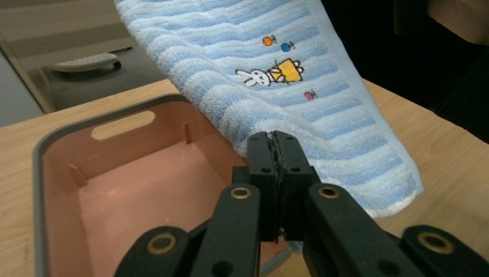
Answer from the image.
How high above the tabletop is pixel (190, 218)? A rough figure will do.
Its height is 0.00m.
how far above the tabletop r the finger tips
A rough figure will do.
The drop is 0.20m.
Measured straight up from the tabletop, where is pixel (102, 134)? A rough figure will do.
Its height is 0.06m.
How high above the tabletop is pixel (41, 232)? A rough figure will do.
It's 0.09m up.
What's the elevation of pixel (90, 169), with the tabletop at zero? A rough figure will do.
It's 0.02m up.
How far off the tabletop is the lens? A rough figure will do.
It's 0.28m up.
